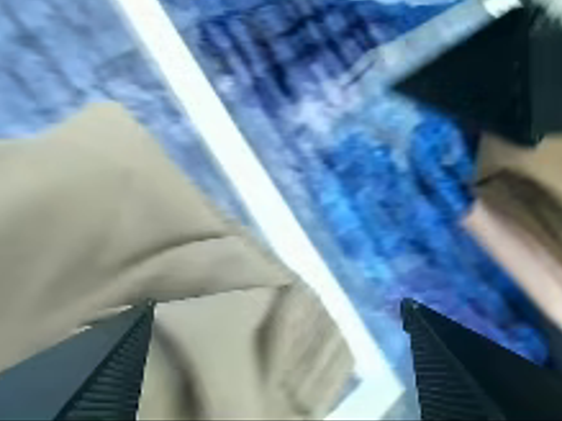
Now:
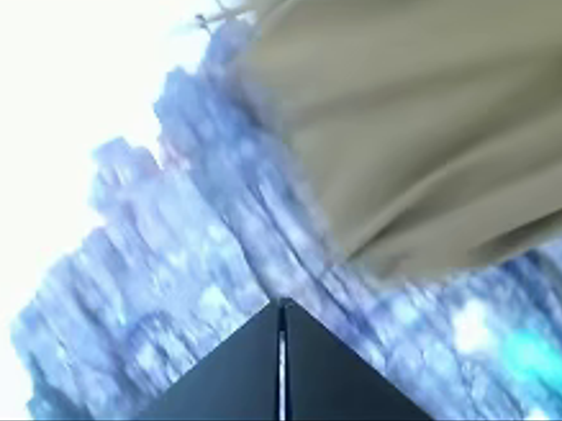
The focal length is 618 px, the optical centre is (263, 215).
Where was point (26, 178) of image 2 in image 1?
out of view
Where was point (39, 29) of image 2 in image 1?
out of view
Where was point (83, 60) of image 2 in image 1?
out of view
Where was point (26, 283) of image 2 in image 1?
out of view
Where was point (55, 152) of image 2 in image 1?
out of view
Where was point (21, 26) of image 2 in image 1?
out of view
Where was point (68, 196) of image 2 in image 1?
out of view
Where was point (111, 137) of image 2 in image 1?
out of view
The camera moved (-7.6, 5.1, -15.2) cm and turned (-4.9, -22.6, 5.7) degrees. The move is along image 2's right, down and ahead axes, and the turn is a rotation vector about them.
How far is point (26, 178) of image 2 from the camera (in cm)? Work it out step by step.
Match in image 1: out of view, so can't triangulate
Estimated depth ≈ 47.2 cm
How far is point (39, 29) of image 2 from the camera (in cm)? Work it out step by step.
Match in image 1: out of view, so can't triangulate
Estimated depth ≈ 50.5 cm
